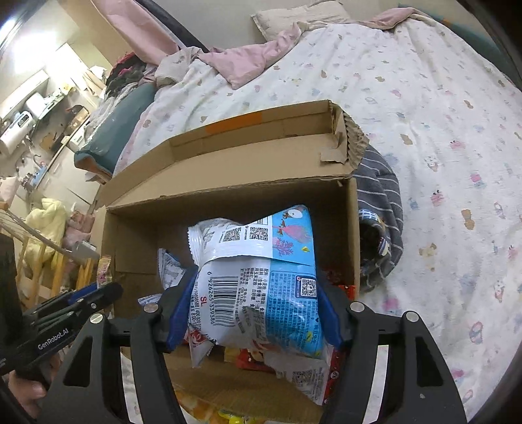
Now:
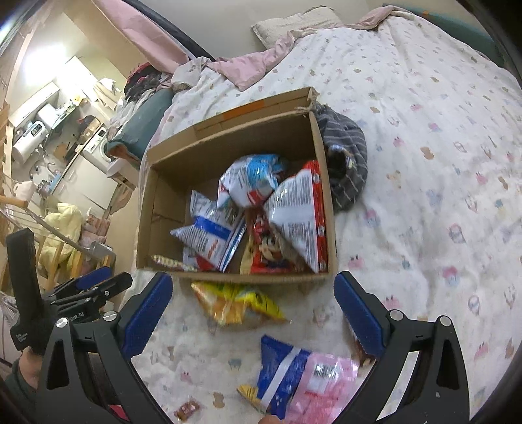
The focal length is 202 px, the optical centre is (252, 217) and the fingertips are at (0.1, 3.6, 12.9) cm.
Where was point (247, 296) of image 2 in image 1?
[233, 418]
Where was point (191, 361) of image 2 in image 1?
out of view
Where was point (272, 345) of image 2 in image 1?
out of view
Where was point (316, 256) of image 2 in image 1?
[322, 394]
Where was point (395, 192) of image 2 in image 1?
[425, 275]
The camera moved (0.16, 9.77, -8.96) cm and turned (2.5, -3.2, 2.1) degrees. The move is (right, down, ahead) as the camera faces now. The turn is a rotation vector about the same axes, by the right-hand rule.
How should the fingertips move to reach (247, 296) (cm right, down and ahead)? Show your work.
Match in image 1: (233, 418)
Lens distortion: too large to triangulate
Depth by eye ≈ 18.6 cm
Right of the camera ≈ -0.5 cm
Down from the camera ≈ 7.8 cm
Offset = (right, down, depth) - fingertips = (-0.5, 7.8, 18.6) - (0.1, 3.6, 12.9) = (-0.6, 4.2, 5.7) cm
Between the fingers? no
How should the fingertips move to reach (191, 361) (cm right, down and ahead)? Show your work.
Match in image 1: out of view, so can't triangulate
Depth by eye ≈ 23.7 cm
Right of the camera ≈ -9.3 cm
Down from the camera ≈ 21.9 cm
Offset = (right, down, depth) - fingertips = (-9.3, 21.9, 23.7) - (0.1, 3.6, 12.9) = (-9.4, 18.3, 10.8) cm
Between the fingers? no
